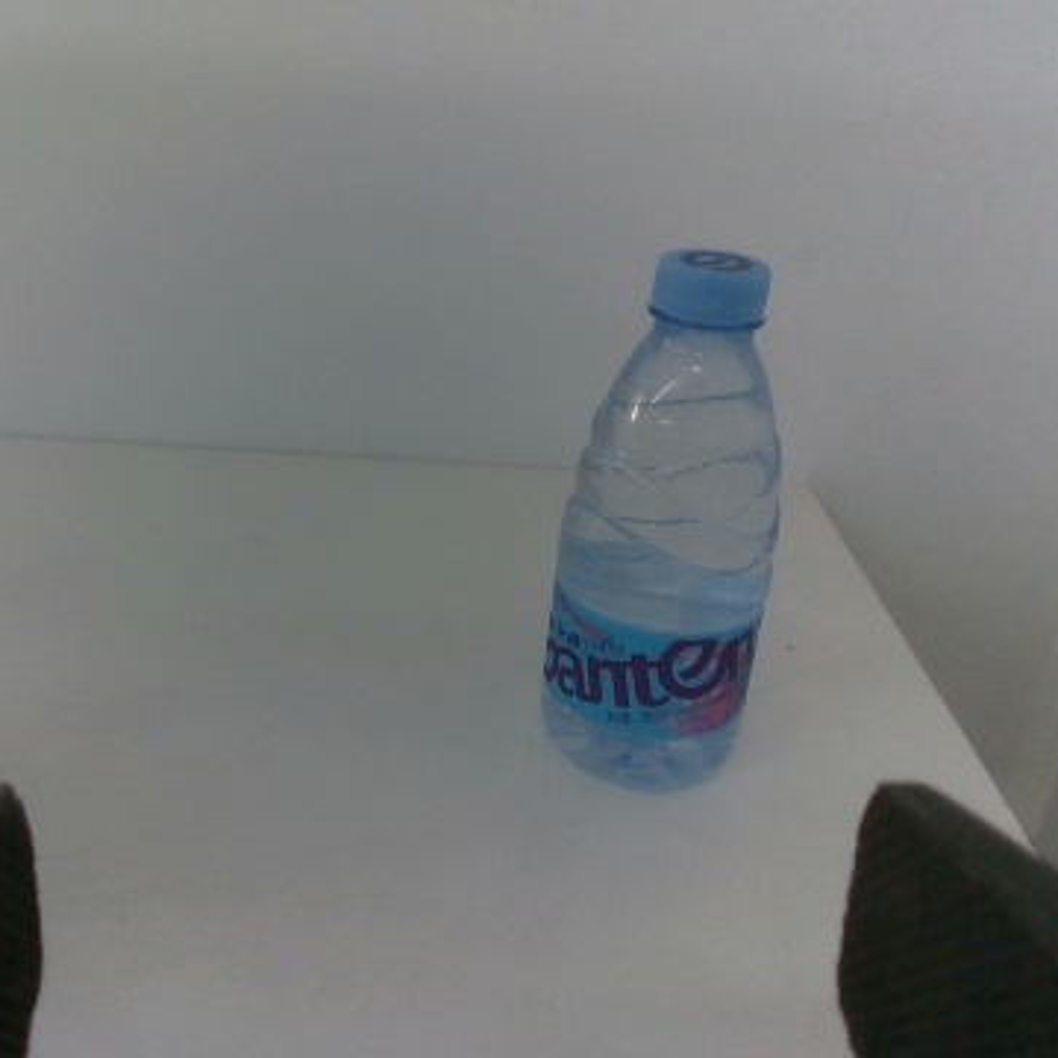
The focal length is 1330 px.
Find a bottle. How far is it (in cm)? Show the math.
Pixel: (671, 515)
Opposite edges: (634, 788), (706, 249)
Size in the image = √((706 − 634)² + (788 − 249)²) = 544 px
Physical size ≈ 16.1 cm
Distance = focal length × physical size / size in the image = 1330 × 16.1 / 544 = 39.4 cm
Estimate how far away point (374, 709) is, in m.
0.444
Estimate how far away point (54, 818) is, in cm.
38.2
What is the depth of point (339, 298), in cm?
60.8
